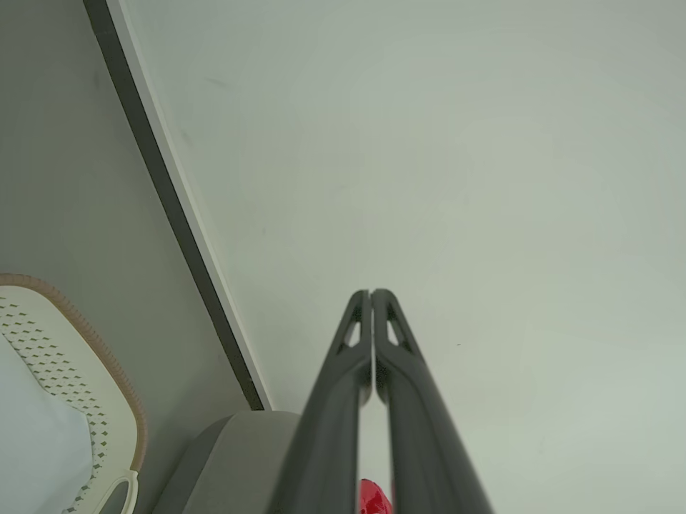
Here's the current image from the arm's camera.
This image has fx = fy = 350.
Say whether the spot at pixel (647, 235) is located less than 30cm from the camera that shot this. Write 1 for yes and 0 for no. 0
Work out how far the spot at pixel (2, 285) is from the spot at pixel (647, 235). 94.0cm
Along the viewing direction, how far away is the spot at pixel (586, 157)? 57.8cm
